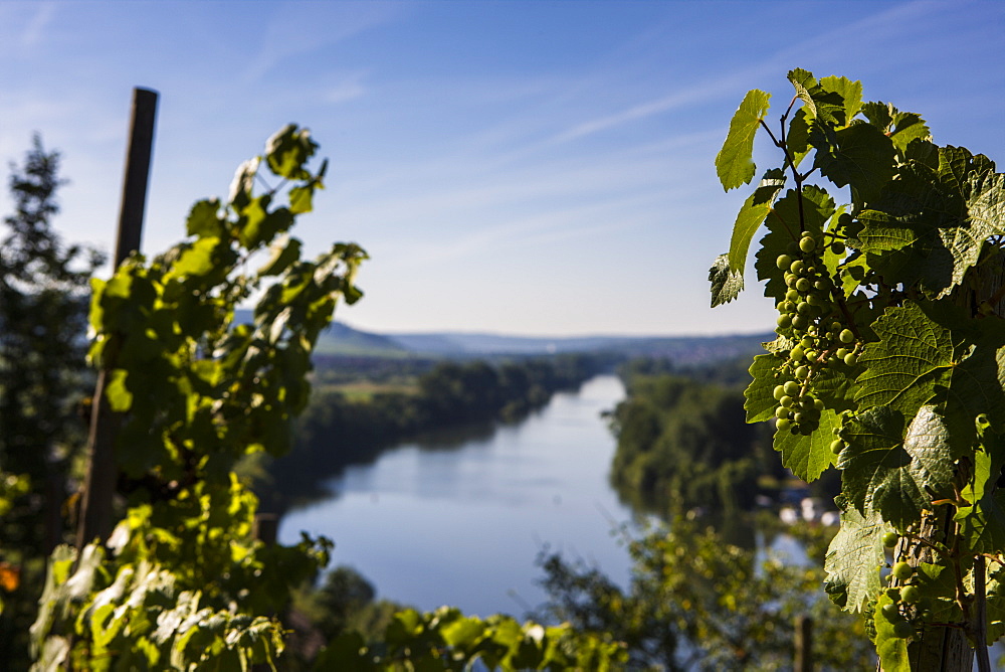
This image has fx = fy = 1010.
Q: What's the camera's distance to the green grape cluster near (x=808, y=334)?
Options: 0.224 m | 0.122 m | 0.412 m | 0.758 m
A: 0.758 m
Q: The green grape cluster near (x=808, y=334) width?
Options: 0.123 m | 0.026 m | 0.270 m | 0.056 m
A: 0.056 m
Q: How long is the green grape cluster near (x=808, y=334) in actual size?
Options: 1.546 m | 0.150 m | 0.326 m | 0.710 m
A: 0.150 m
